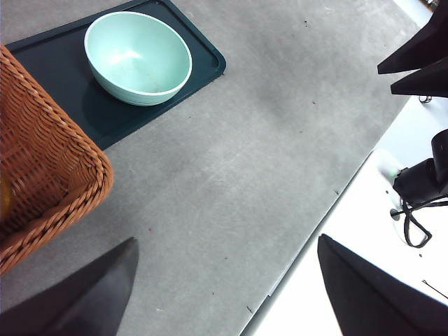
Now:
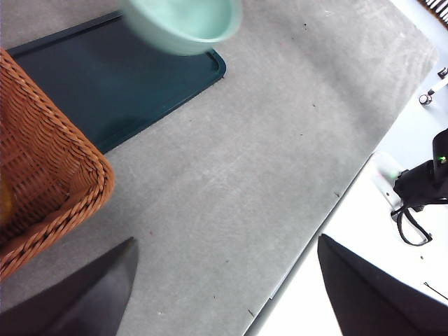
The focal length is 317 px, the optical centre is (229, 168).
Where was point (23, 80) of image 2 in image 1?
[22, 76]
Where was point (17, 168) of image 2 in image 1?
[15, 164]
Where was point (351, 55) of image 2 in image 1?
[351, 53]
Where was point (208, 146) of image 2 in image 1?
[207, 143]
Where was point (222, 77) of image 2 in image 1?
[222, 74]
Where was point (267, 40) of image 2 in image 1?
[267, 37]
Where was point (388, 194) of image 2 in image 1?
[387, 192]
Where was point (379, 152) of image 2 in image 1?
[379, 150]
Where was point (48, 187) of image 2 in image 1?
[47, 183]
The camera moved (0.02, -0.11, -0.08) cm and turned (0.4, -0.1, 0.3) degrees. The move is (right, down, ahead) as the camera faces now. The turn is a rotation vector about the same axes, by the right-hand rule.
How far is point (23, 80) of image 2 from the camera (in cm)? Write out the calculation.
Match in image 1: (22, 76)
Lens distortion: small
With the camera's turn undone = (22, 76) rotated by (-0.4, 0.1, -0.3) degrees = (23, 80)
Shift in x = 23 - 23 = 0 px, too small to triangulate
Estimated depth ≈ 29.9 cm
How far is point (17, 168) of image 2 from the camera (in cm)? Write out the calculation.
Match in image 1: (15, 164)
Lens distortion: small
With the camera's turn undone = (15, 164) rotated by (-0.4, 0.1, -0.3) degrees = (16, 167)
Shift in x = 16 - 17 = -1 px, too small to triangulate
Estimated depth ≈ 31.5 cm
